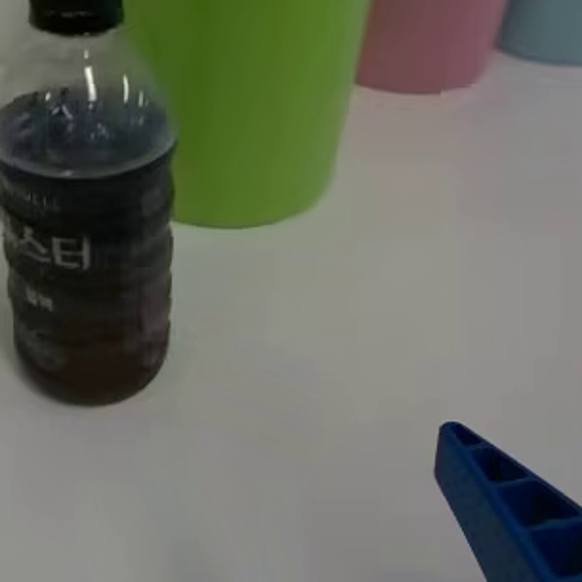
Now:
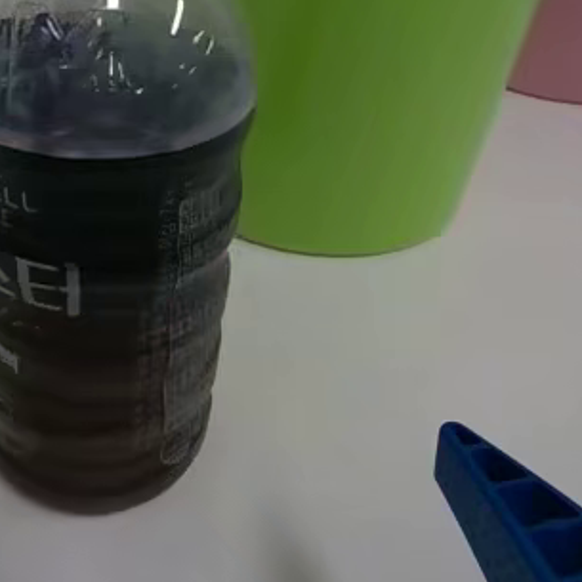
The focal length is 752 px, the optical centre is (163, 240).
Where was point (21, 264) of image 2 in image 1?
[55, 241]
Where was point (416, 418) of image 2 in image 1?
[304, 323]
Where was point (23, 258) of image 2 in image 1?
[56, 237]
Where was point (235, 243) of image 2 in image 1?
[173, 223]
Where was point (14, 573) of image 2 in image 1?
[60, 439]
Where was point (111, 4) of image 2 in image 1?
[92, 92]
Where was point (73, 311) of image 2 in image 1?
[86, 266]
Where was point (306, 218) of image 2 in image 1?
[220, 201]
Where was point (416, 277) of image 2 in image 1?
[302, 234]
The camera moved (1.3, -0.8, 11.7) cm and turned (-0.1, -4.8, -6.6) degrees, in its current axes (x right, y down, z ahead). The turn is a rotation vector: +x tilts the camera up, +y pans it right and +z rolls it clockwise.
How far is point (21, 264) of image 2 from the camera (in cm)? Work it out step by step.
Same point in image 1: (55, 241)
Lens distortion: small
With the camera's turn undone = (55, 241) rotated by (0.1, 4.8, 6.6) degrees = (119, 231)
Disparity in x = 119 - 21 = 98 px
Pixels from centre = 119 - 163 = -44 px
Depth = (focal length × move right - pixels from centre × move ahead) / disparity = (752 × 1.3 - (-44) × 11.7) / 98 = (977.6 - (-514.8)) / 98 = 1492.4 / 98 = 15.2 cm
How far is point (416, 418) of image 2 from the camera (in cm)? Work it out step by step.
Same point in image 1: (304, 323)
Lens distortion: small
With the camera's turn undone = (304, 323) rotated by (0.1, 4.8, 6.6) degrees = (360, 343)
Disparity in y = 343 - 418 = -75 px
Pixels from centre = 343 - 240 = 103 px
Depth = (focal length × move down - pixels from centre × move ahead) / disparity = (752 × (-0.8) - 103 × 11.7) / (-75) = (-601.6 - 1205.1) / (-75) = -1806.7 / (-75) = 24.1 cm
